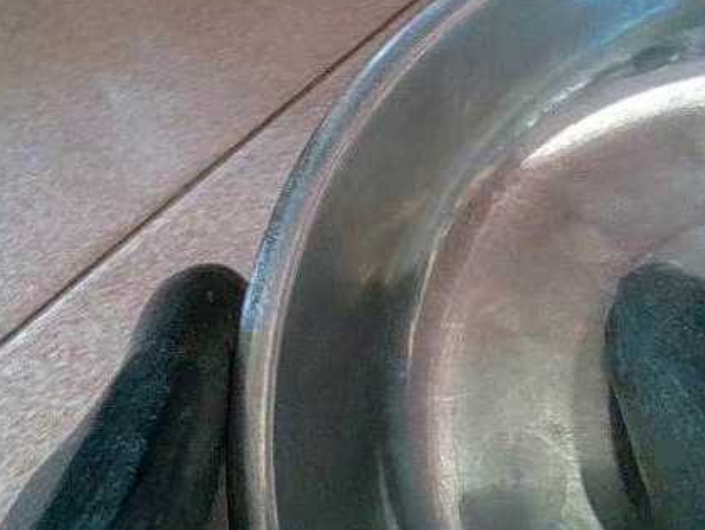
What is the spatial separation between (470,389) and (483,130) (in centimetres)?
4.7

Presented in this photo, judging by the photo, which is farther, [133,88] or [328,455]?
[133,88]

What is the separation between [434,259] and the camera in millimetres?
117

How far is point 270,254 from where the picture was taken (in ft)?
0.30

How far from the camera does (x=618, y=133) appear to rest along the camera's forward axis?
0.417 feet

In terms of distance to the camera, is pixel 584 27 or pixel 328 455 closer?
pixel 328 455

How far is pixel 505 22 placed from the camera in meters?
0.11

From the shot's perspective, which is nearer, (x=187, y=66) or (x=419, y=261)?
(x=419, y=261)

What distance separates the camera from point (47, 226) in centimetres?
13.9

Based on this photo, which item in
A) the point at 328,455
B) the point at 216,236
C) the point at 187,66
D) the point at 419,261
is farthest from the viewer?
the point at 187,66

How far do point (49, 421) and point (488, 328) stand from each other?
0.252 feet

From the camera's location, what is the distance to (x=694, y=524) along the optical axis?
7.0cm

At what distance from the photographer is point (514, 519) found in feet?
0.32

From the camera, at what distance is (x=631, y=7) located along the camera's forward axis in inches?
4.71

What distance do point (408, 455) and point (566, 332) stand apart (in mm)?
34

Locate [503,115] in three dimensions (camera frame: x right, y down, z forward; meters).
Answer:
(0.028, -0.027, 0.123)

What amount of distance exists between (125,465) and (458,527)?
5.4cm

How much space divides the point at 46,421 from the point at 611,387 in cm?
9.5

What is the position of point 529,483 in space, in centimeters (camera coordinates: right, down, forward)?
(2.7, 3.3, 10.1)

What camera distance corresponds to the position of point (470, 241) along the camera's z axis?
0.12m

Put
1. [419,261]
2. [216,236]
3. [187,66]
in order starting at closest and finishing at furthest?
[419,261] → [216,236] → [187,66]

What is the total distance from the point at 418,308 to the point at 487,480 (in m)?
0.03

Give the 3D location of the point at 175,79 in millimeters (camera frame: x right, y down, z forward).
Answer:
(-41, -43, 162)
